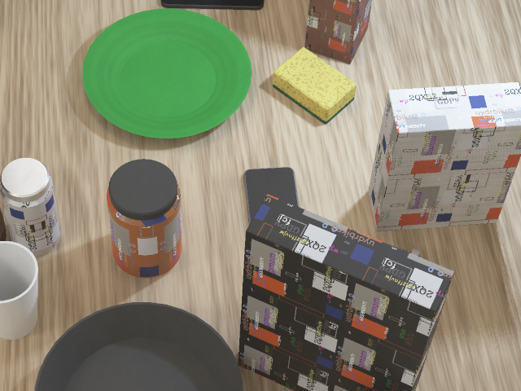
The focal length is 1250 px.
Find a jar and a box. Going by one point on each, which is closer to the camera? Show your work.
Jar: pixel (145, 217), depth: about 145.7 cm
Box: pixel (334, 305), depth: about 129.3 cm
Depths: 129.3 < 145.7
Closer to the camera: box
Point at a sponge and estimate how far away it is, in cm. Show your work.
Pixel: (314, 85)
Edge pixels: (283, 62), (344, 107)
Size in pixels = sqrt((344 - 283)^2 + (107 - 62)^2) = 76 px
True size: about 10.6 cm
Distance from the camera = focal length * true size / size in pixels = 1250 * 10.6 / 76 = 174.3 cm
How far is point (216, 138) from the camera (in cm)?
169.8
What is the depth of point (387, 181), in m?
1.53
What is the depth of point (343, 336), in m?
1.33
